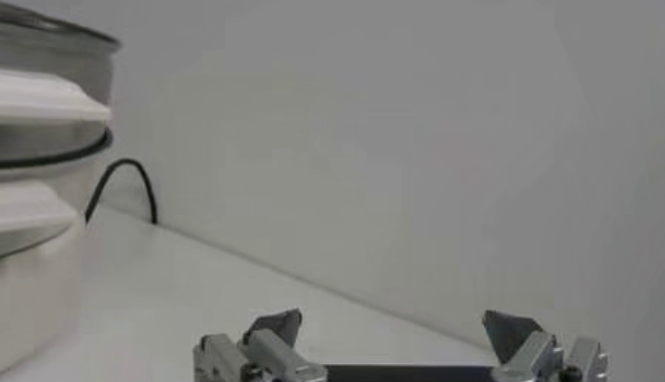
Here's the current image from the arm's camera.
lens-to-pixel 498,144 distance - 0.48 meters
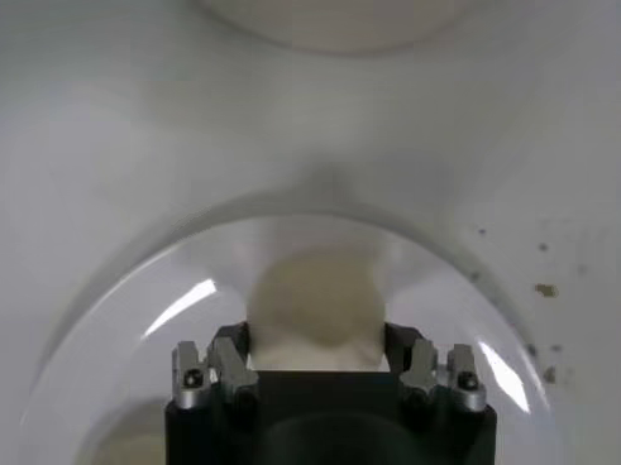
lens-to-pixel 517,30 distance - 0.31 meters
